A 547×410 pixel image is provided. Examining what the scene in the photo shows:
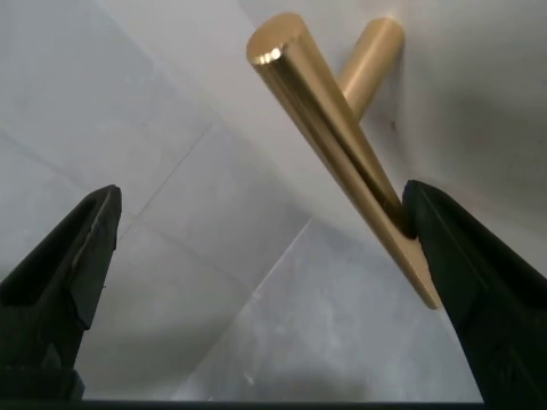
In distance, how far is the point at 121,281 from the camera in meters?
0.64

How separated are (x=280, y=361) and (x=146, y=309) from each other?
29.7cm

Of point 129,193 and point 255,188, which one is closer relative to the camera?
point 129,193

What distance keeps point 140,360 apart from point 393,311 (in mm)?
508

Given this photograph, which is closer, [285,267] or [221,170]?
[221,170]

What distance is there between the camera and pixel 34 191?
1.596ft

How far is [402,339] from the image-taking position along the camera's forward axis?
0.69 meters

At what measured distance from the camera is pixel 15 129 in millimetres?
440

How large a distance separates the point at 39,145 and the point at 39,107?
0.164 ft

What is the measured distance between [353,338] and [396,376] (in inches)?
3.76

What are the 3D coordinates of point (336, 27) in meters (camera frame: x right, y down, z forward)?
(0.030, -0.085, 0.185)

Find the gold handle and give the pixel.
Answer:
(328, 137)

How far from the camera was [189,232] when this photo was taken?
685mm

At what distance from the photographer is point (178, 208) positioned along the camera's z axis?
0.65 metres

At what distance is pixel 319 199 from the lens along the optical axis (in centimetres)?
67.4

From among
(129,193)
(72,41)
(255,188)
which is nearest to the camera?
(72,41)

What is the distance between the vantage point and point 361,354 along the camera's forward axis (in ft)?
2.34

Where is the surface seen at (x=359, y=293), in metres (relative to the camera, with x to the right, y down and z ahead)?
(0.169, 0.176, 0.773)
